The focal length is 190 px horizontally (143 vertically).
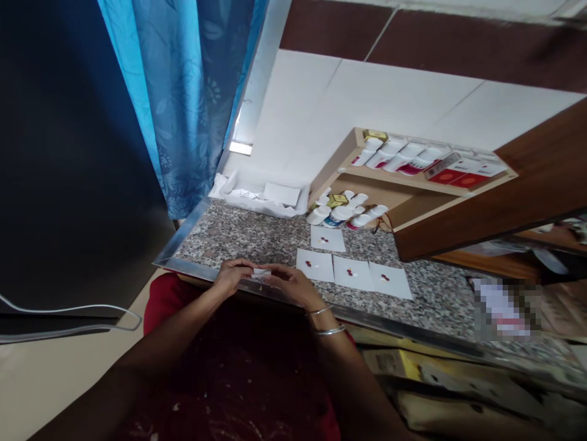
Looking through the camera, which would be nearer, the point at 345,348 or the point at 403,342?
the point at 345,348

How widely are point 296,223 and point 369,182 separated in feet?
0.933

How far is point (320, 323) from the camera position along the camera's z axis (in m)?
0.378

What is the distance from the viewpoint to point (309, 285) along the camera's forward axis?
0.403 meters

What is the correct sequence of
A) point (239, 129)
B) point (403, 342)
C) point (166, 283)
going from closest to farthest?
point (166, 283), point (239, 129), point (403, 342)

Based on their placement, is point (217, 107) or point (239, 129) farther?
point (239, 129)

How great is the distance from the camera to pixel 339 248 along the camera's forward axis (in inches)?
24.90

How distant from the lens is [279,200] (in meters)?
0.700

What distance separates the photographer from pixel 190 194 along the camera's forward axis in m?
0.683

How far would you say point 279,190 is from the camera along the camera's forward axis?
0.691 meters

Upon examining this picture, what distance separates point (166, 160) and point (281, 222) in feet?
1.415

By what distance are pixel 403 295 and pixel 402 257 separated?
0.450 ft

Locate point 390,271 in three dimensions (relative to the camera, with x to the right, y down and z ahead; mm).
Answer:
(238, 181, 631)

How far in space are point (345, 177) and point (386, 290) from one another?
1.411 feet

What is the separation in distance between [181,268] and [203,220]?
0.641 feet

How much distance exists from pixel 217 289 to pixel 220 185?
0.436m

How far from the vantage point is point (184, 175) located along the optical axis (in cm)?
57.5

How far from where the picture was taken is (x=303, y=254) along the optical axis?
564 mm

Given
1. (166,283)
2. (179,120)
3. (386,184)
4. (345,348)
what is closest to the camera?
(345,348)

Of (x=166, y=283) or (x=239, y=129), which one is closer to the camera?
(x=166, y=283)

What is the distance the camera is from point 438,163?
559mm

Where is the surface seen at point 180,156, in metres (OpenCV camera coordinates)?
(-0.322, -0.252, 0.494)

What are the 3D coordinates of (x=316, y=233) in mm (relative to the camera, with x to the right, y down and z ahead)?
(59, 51, 639)
